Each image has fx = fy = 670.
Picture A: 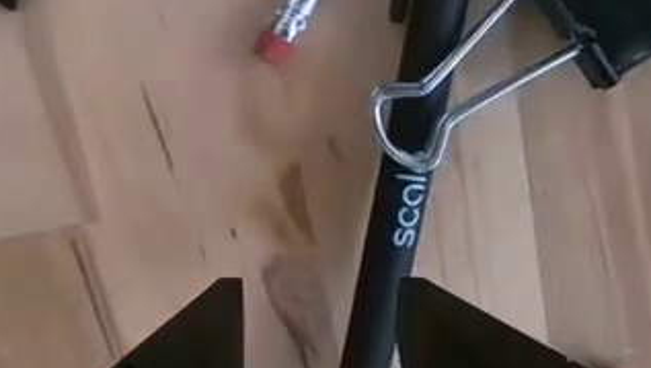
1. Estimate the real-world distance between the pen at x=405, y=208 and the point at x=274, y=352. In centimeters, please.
Just about 4.5 centimetres.
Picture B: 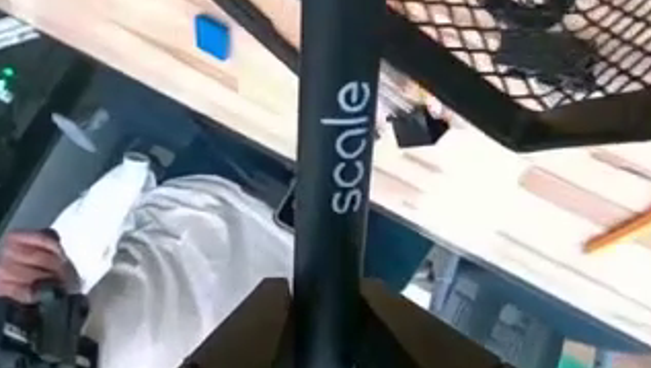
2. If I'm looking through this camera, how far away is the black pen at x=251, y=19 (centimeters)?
34.9 centimetres, roughly.
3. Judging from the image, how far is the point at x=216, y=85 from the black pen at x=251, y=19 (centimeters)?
Roughly 15.1 centimetres.
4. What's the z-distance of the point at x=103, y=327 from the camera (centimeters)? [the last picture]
It's about 84.0 centimetres away.
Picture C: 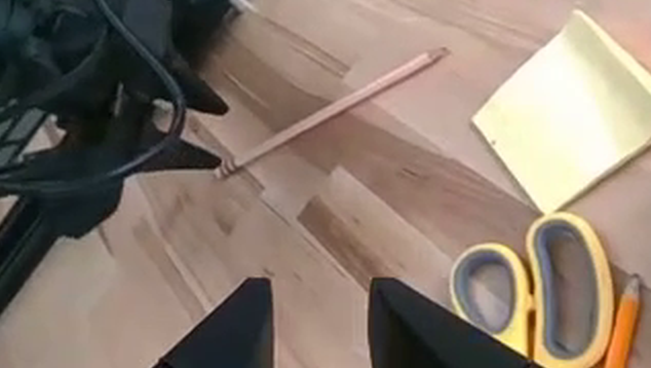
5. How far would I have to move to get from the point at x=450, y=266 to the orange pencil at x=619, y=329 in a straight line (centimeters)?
8.7 centimetres
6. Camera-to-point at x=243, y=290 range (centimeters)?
Looks like 10.0 centimetres.
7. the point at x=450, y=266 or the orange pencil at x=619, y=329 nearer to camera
the orange pencil at x=619, y=329
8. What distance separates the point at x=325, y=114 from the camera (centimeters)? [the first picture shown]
Around 13.1 centimetres.
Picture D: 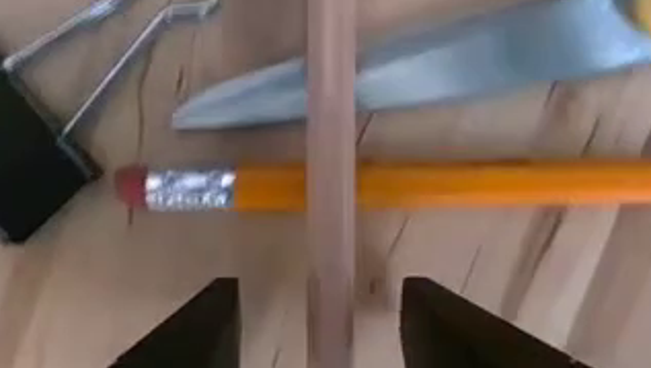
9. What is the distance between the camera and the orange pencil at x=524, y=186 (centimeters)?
It's about 11.1 centimetres away.
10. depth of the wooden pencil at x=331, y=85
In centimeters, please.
10.9 centimetres or so.
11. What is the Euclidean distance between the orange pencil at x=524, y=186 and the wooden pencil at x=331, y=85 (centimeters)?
I'd say 3.5 centimetres.
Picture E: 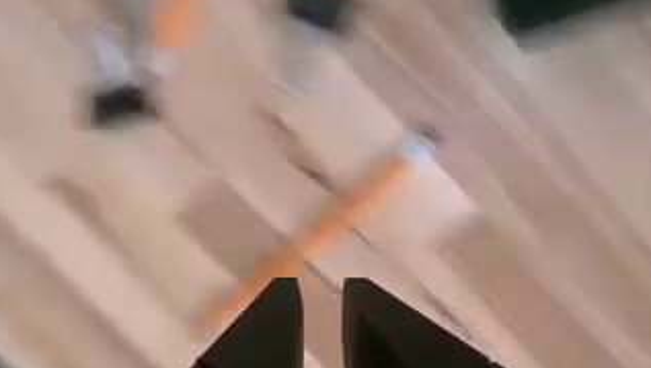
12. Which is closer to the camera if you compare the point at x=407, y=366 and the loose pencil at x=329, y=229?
The point at x=407, y=366, I think.
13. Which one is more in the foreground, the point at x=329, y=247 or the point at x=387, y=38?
The closer one is the point at x=387, y=38.
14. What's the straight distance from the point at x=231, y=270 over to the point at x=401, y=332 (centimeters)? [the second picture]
They're about 74.9 centimetres apart.
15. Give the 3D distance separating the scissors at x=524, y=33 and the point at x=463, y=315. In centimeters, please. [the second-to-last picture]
About 4.8 centimetres.
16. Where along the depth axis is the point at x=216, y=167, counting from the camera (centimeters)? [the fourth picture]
That's 10.9 centimetres.
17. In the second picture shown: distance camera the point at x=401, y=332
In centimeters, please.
Close to 8.4 centimetres.
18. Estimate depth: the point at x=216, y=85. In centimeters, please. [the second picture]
The camera is 49.4 centimetres from the point at x=216, y=85.
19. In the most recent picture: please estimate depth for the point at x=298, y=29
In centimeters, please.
32.1 centimetres.
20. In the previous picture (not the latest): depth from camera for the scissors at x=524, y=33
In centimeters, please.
The camera is 11.1 centimetres from the scissors at x=524, y=33.
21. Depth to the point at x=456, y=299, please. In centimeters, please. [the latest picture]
Roughly 36.7 centimetres.
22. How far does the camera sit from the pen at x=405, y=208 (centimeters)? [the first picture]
That's 12.6 centimetres.
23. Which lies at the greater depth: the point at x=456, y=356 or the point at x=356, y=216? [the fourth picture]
That's the point at x=356, y=216.
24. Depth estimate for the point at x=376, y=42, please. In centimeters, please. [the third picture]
Roughly 44.6 centimetres from the viewpoint.
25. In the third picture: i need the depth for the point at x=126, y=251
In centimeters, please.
51.7 centimetres.
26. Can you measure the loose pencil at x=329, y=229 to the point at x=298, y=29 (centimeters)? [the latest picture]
Straight line: 10.7 centimetres.
